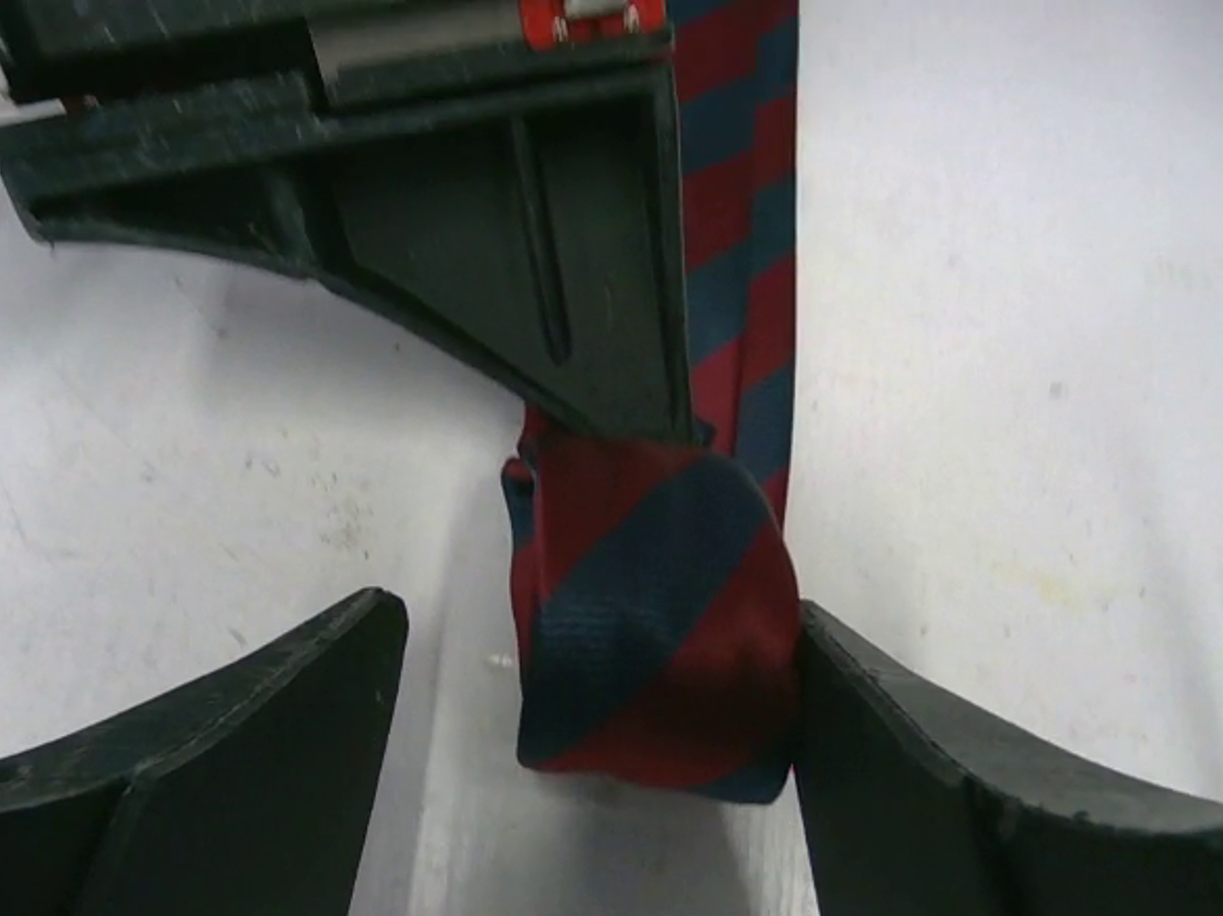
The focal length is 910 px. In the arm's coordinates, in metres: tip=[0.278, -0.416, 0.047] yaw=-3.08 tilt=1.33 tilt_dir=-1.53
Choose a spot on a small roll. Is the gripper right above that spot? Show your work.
Small roll: at (654, 627)
Spot straight below the gripper: (586, 614)
Gap right in the picture: about 0.010 m
Gap up in the picture: about -0.008 m
Picture right, in the arm's axes = (cos(yaw), sin(yaw)) = (cos(-3.08), sin(-3.08)) = (-0.998, -0.062)
Picture up, in the arm's axes = (-sin(yaw), cos(yaw)) = (0.062, -0.998)
Move = gap right * picture right + gap up * picture up = 0.010 * (-0.998, -0.062) + (-0.008) * (0.062, -0.998) = (-0.010, 0.007) m
Target = tip + move = (0.278, -0.416) + (-0.010, 0.007) = (0.268, -0.409) m
Length of the move = sqrt((-0.010)^2 + 0.007^2) = 0.012 m
Lined up (within 0.02 m)? 0.012 < 0.02, so yes
